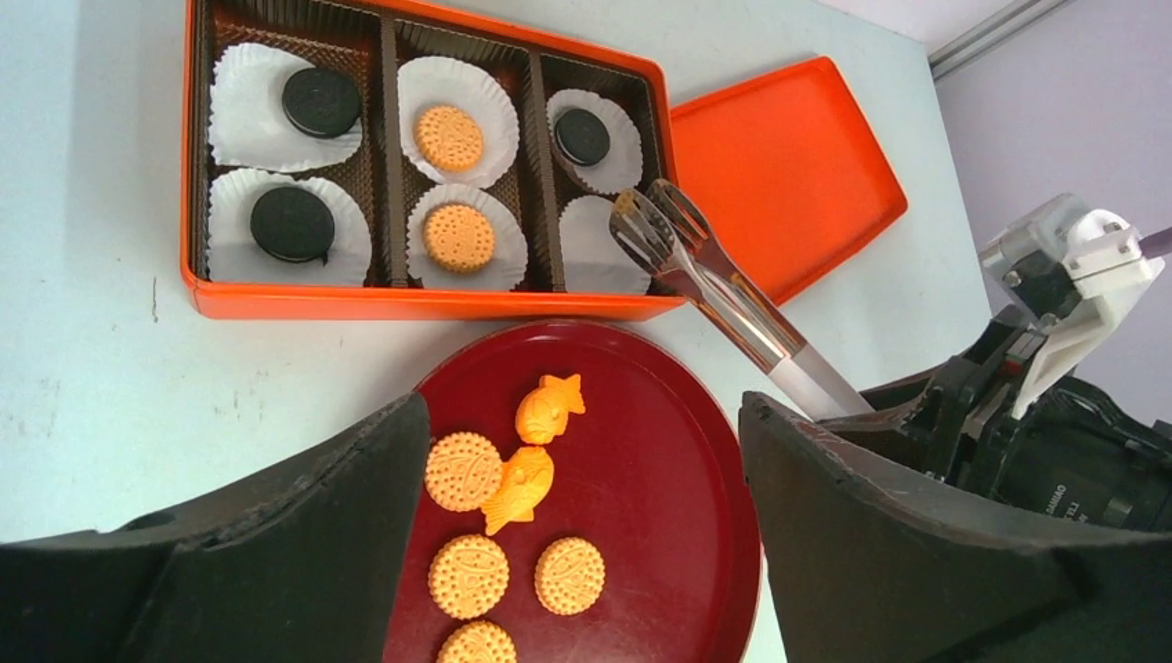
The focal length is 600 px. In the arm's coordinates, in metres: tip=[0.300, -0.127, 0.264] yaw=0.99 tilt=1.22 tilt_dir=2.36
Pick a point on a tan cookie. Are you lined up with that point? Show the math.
Tan cookie: pixel (470, 565)
Where the gripper would land, going straight down: (392, 467)
Gap right in the picture ≈ 0.049 m
Gap up in the picture ≈ -0.058 m
Picture right, in the arm's axes = (cos(yaw), sin(yaw)) = (cos(0.99), sin(0.99)) = (0.549, 0.836)
Picture up, in the arm's axes = (-sin(yaw), cos(yaw)) = (-0.836, 0.549)
Move = gap right * picture right + gap up * picture up = 0.049 * (0.549, 0.836) + (-0.058) * (-0.836, 0.549) = (0.075, 0.009) m
New position = tip + move = (0.300, -0.127) + (0.075, 0.009) = (0.375, -0.118) m
Distance to move = sqrt(0.075^2 + 0.009^2) = 0.076 m
Lined up (within 0.02 m)? 0.076 >= 0.02, so no
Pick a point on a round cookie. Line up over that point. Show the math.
Round cookie: pixel (462, 475)
Where the gripper would land, going straight down: (392, 467)
Gap right in the picture ≈ 0.039 m
Gap up in the picture ≈ -0.005 m
Picture right, in the arm's axes = (cos(yaw), sin(yaw)) = (cos(0.99), sin(0.99)) = (0.549, 0.836)
Picture up, in the arm's axes = (-sin(yaw), cos(yaw)) = (-0.836, 0.549)
Move = gap right * picture right + gap up * picture up = 0.039 * (0.549, 0.836) + (-0.005) * (-0.836, 0.549) = (0.026, 0.030) m
New position = tip + move = (0.300, -0.127) + (0.026, 0.030) = (0.326, -0.097) m
Distance to move = sqrt(0.026^2 + 0.030^2) = 0.040 m
Lined up before the move (within 0.02 m)? 0.040 >= 0.02, so no
